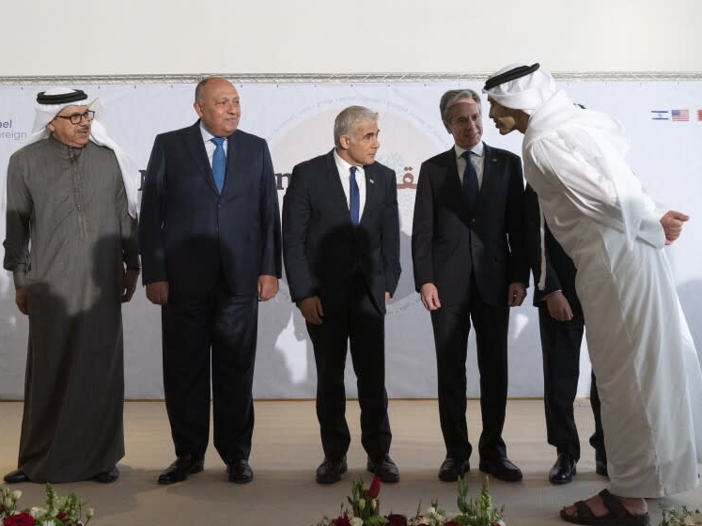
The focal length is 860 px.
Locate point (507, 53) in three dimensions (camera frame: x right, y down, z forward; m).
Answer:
(1.19, -1.61, 6.55)

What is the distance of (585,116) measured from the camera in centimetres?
310

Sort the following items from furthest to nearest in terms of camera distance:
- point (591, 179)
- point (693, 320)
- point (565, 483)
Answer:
point (693, 320) > point (565, 483) > point (591, 179)

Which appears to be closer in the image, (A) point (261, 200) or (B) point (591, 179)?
(B) point (591, 179)

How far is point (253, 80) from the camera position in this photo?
253 inches

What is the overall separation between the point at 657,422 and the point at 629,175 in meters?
0.85

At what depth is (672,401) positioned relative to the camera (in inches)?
116

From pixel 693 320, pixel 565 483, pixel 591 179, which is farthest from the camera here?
pixel 693 320

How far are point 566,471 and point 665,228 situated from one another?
1.26 meters

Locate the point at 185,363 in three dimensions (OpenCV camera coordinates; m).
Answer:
(-0.74, 0.45, 3.83)

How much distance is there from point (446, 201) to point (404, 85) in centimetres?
272

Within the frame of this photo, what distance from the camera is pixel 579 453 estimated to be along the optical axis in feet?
12.4

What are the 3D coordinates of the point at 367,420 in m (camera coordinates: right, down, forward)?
(0.08, 0.70, 3.80)

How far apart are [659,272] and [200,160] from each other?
203 cm

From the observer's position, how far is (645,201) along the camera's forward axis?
2.98 m

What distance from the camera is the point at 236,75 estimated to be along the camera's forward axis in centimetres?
639

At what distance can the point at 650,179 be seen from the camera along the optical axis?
6.25 meters

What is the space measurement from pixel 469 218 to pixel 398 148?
8.45 feet

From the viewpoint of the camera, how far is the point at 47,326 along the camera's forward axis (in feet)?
12.6

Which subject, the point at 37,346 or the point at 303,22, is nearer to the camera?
the point at 37,346

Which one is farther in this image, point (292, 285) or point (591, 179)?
point (292, 285)

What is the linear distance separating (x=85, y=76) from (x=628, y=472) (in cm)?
505

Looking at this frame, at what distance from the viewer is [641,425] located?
2917 mm
